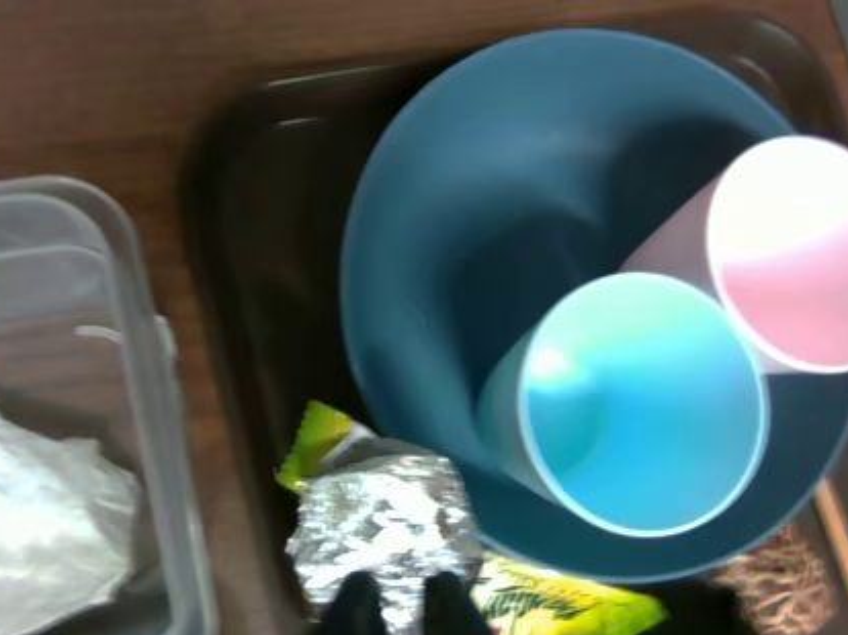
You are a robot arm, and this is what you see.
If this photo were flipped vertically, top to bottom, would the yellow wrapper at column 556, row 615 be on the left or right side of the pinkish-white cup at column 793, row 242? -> left
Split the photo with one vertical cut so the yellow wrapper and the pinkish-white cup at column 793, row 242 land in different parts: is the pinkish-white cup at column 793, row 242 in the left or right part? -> right
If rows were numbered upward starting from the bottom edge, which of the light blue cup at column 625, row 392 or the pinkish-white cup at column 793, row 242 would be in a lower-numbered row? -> the light blue cup
